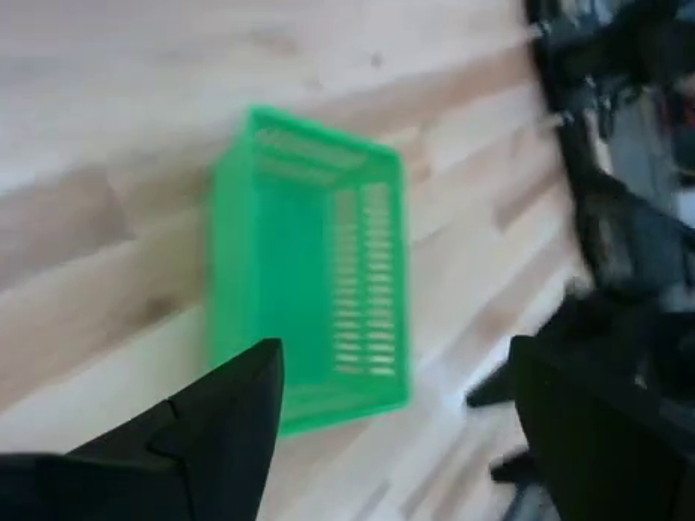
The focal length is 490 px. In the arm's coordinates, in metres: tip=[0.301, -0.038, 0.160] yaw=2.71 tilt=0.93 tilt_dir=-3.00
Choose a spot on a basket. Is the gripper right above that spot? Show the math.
Basket: pixel (309, 271)
Going straight down, the gripper lands at: (103, 343)
Error right in the image ~ 0.117 m
Error up in the image ~ 0.042 m
Image right, in the arm's axes = (cos(yaw), sin(yaw)) = (cos(2.71), sin(2.71)) = (-0.908, 0.418)
Image up, in the arm's axes = (-sin(yaw), cos(yaw)) = (-0.418, -0.908)
Move = error right * image right + error up * image up = 0.117 * (-0.908, 0.418) + 0.042 * (-0.418, -0.908) = (-0.124, 0.011) m
Target = tip + move = (0.301, -0.038) + (-0.124, 0.011) = (0.177, -0.027) m
Distance to move = sqrt((-0.124)**2 + 0.011**2) = 0.124 m
Lined up (within 0.02 m)? 0.124 >= 0.02, so no
